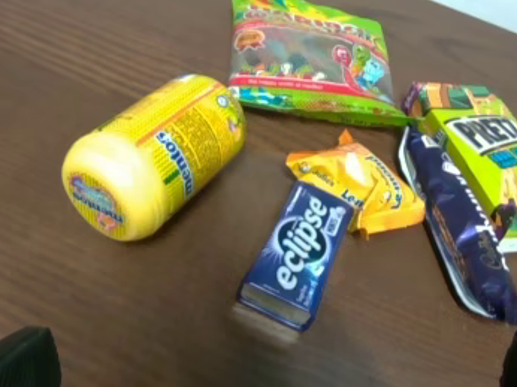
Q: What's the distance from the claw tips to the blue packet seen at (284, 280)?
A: 5.6in
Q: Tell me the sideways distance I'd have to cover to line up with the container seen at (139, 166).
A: 2.4in to the left
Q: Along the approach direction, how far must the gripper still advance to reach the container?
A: 5.1in
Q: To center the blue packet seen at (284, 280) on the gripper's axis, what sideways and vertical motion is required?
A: 0.2in to the right, 2.9in down
